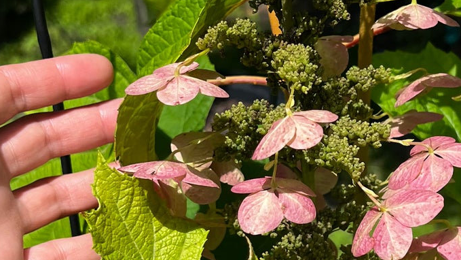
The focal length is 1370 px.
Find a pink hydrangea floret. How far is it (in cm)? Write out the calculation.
Pixel: (174, 84)
Edge pixels: (130, 84), (227, 92)
Span in pixels = √((227 − 130)² + (92 − 84)²) = 97 px
Actual span ≈ 4.4 cm
Distance = focal length × actual span / span in pixels = 1370 × 4.4 / 97 = 62.1 cm
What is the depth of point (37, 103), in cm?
83.4
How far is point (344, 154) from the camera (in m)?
0.61
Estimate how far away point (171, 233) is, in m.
0.64
